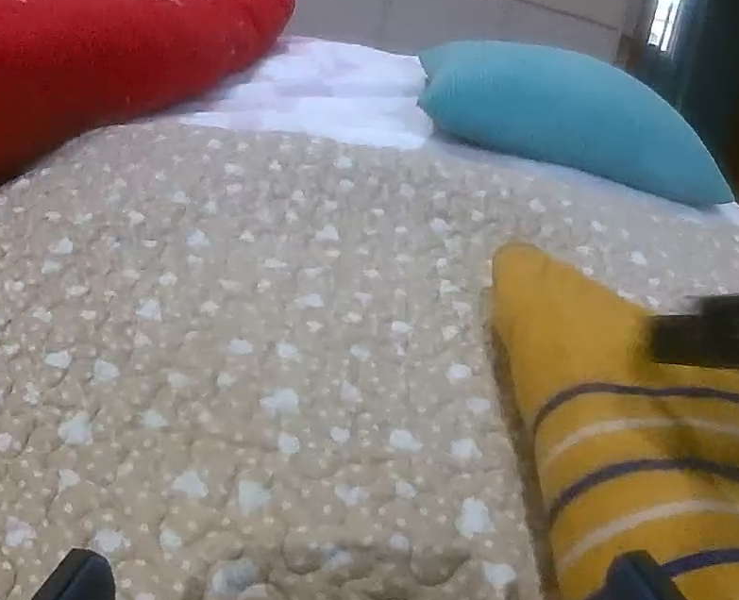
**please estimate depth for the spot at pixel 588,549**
Its depth is about 169 mm.

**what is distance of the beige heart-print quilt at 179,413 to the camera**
Around 248 mm.

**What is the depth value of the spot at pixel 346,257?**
About 399 mm.

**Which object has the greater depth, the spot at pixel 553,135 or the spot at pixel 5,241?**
The spot at pixel 553,135 is further.

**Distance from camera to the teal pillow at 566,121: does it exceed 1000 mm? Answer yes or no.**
No.

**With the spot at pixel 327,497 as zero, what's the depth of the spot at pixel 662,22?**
It's 2339 mm farther away.

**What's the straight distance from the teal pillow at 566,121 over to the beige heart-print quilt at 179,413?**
Approximately 616 mm.

